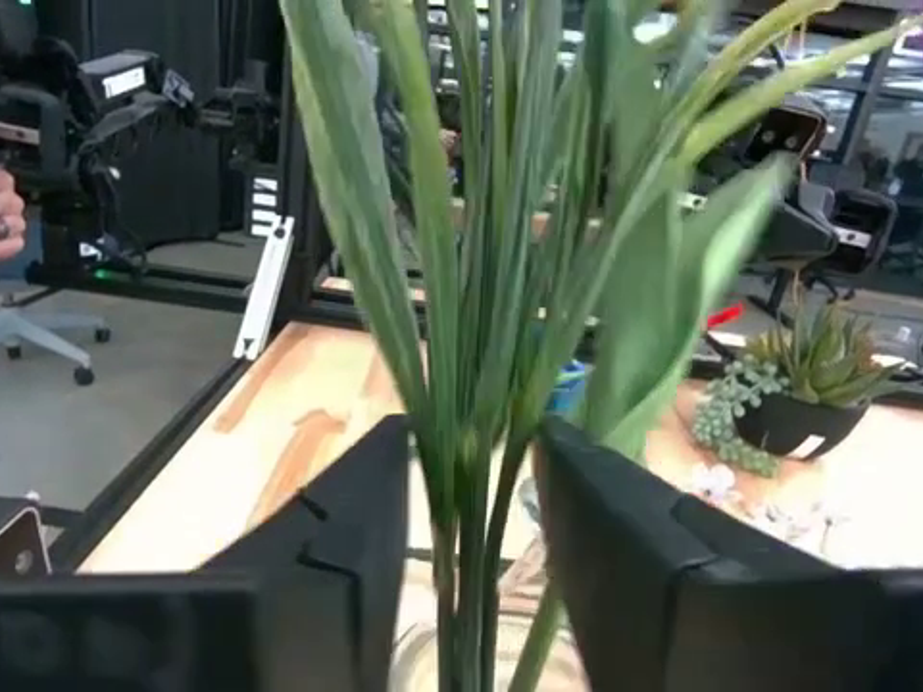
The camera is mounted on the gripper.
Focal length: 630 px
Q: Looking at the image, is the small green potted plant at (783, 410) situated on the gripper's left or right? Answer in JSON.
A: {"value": "right"}
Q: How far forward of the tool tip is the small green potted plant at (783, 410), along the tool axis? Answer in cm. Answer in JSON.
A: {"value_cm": 32.5}
